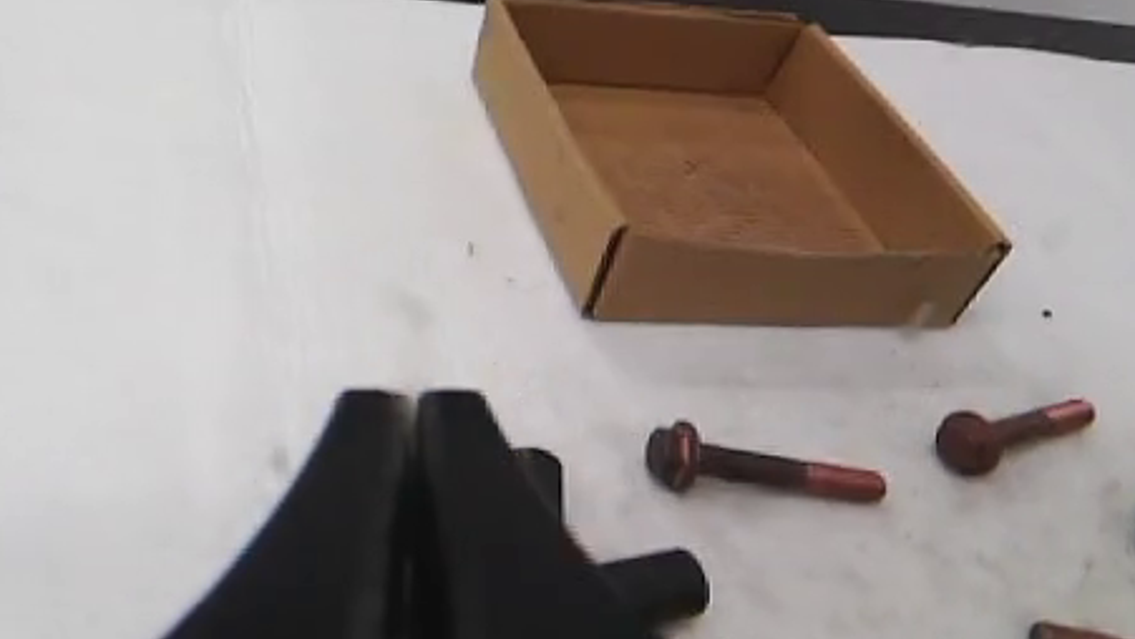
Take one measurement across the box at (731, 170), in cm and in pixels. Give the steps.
Actual size ≈ 16.9 cm
Opposite edges: (507, 153), (964, 188)
Size in the image = √((964 - 507)² + (188 - 153)²) = 458 px
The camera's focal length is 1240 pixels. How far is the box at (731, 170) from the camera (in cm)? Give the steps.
Distance from the camera = focal length · actual size / size in the image = 1240 · 16.9 / 458 = 45.8 cm
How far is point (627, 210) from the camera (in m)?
0.47
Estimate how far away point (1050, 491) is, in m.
0.40
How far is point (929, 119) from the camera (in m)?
0.60
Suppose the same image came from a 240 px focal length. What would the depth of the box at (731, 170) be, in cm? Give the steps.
Distance from the camera = focal length · actual size / size in the image = 240 · 16.9 / 458 = 8.9 cm
